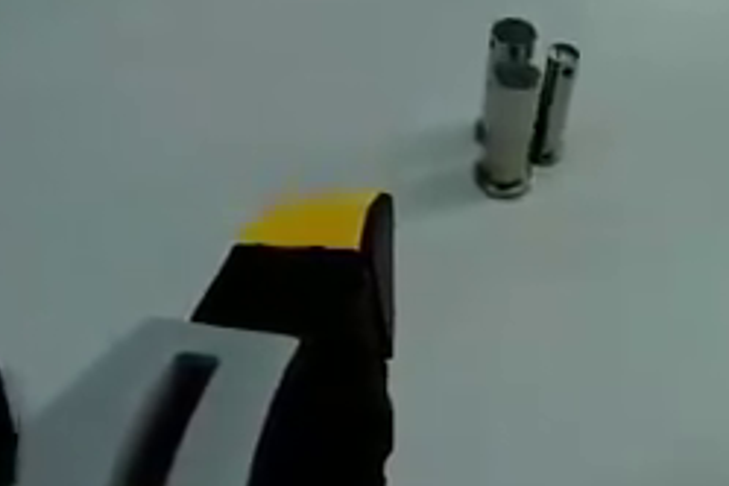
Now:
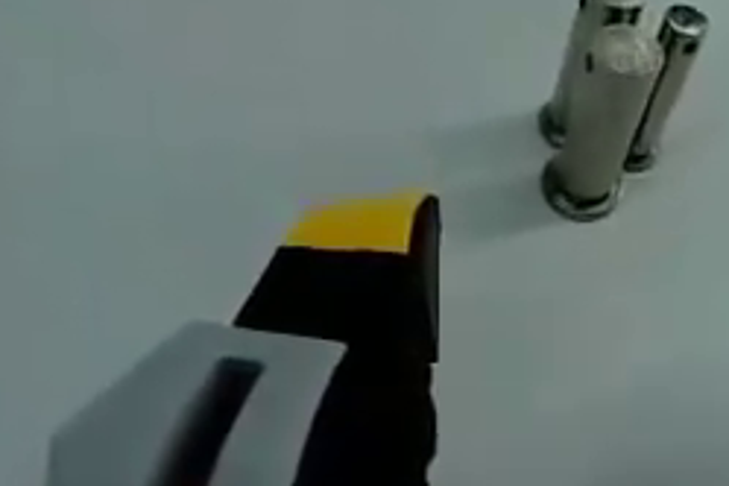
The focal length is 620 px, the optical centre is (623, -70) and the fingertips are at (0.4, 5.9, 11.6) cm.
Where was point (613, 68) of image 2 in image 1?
[514, 90]
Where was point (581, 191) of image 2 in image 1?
[500, 178]
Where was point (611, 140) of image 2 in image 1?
[517, 141]
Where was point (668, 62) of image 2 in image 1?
[554, 84]
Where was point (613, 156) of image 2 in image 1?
[520, 152]
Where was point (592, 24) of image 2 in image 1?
[500, 60]
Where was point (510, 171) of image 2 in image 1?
[450, 167]
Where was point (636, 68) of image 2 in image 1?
[530, 89]
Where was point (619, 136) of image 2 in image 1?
[522, 137]
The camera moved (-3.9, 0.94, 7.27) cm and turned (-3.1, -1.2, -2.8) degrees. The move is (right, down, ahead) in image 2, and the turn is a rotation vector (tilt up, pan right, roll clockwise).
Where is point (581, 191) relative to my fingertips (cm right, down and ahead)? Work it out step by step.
Same point in image 1: (500, 178)
Lens distortion: too large to triangulate
Depth: about 18.0 cm
Right of the camera: about -1.3 cm
Down from the camera: about 8.1 cm
Offset = (right, down, depth) - fingertips = (-1.3, 8.1, 18.0) - (0.4, 5.9, 11.6) = (-1.7, 2.2, 6.4) cm
Between the fingers? no
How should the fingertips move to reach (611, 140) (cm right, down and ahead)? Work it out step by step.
Same point in image 1: (517, 141)
Lens distortion: too large to triangulate
Depth: about 17.0 cm
Right of the camera: about -0.3 cm
Down from the camera: about 6.0 cm
Offset = (right, down, depth) - fingertips = (-0.3, 6.0, 17.0) - (0.4, 5.9, 11.6) = (-0.7, 0.1, 5.4) cm
Between the fingers? no
